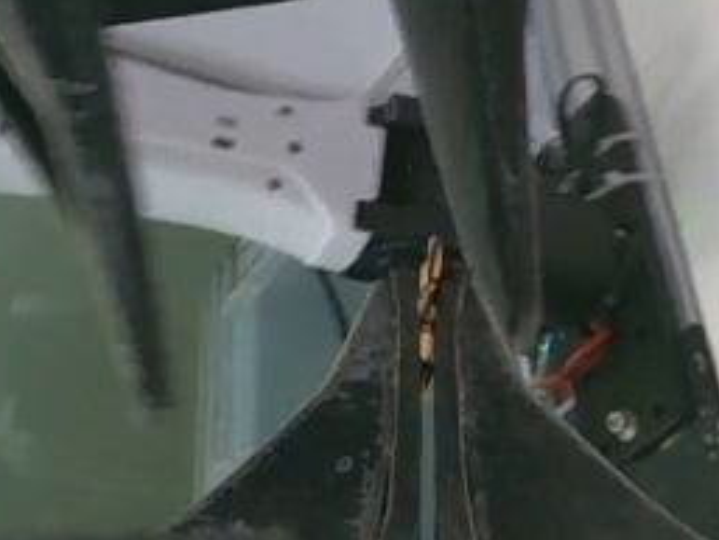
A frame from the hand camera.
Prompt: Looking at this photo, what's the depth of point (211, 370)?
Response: Approximately 1036 mm.

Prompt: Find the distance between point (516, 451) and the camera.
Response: Approximately 92 mm.

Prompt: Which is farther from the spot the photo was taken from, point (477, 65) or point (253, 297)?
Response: Point (253, 297).

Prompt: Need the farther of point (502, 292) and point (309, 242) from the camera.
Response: Point (309, 242).

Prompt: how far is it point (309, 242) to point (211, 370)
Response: Approximately 537 mm.

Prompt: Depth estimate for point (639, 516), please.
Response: Approximately 79 mm.

